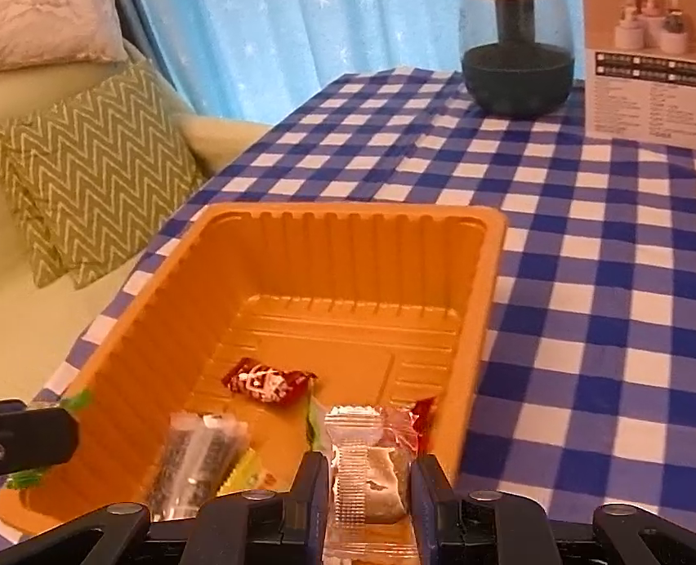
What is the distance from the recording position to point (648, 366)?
33.3cm

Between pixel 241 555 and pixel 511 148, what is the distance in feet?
1.842

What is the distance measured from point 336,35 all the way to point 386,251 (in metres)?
0.830

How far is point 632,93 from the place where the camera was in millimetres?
530

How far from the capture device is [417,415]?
0.317 meters

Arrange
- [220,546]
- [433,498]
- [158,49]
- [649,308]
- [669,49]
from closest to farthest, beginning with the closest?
[220,546]
[433,498]
[649,308]
[669,49]
[158,49]

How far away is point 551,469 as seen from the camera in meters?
0.294

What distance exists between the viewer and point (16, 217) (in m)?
1.190

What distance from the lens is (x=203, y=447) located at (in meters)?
0.320

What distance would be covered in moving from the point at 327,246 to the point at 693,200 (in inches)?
12.16

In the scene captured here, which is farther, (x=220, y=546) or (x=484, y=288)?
(x=484, y=288)

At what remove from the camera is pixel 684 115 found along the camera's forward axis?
1.683 feet

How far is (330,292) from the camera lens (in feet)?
1.418

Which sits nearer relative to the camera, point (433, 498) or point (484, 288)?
point (433, 498)

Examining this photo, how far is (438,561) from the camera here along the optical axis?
0.289ft

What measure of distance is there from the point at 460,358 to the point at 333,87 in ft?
2.035

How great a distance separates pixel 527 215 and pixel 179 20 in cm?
116.0

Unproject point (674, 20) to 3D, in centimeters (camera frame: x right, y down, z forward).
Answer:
(29.5, -24.6, 46.7)

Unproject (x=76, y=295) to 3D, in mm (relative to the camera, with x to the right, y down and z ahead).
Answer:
(-544, 19, 1142)

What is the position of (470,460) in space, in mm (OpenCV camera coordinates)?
(65, 94, 310)

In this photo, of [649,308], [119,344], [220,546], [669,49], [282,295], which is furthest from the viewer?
[669,49]

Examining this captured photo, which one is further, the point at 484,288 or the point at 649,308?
the point at 649,308

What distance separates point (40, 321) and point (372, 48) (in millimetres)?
816
